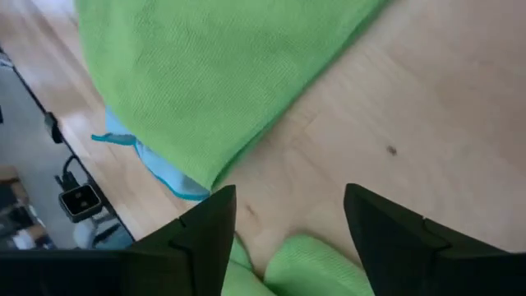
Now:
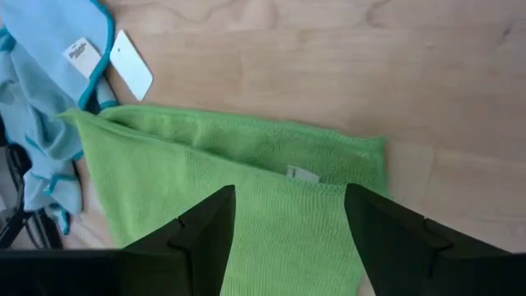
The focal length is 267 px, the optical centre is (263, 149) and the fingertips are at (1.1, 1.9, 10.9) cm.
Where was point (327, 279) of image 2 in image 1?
[280, 66]
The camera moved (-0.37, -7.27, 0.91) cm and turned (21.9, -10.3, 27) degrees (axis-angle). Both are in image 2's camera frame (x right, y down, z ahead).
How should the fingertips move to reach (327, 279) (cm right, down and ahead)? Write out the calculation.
Match in image 1: (280, 66)
Lens distortion: small
With the camera's turn undone = (280, 66) rotated by (-21.9, 10.3, -27) degrees = (311, 157)
Parallax in y = 157 − 279 = -122 px
Pixels from centre = 157 − 149 = 8 px
Depth = (focal length × move down − pixels from centre × move ahead) ÷ parallax = (267 × (-7.27) − 8 × 0.91) ÷ (-122) = (-1941.09 − 7.28) ÷ (-122) = -1948.37 ÷ (-122) = 16.0 cm
Right of the camera = (x − centre x) × depth ÷ focal length = (327 − 263) × 16.0 ÷ 267 = 3.8 cm
Down from the camera = (y − centre y) × depth ÷ focal length = (279 − 149) × 16.0 ÷ 267 = 7.8 cm
From the fingertips = (right, down, depth) − fingertips = (3.8, 7.8, 16.0) − (1.1, 1.9, 10.9) = (2.7, 5.9, 5.1) cm
Would closing now pinch that exact spot? no
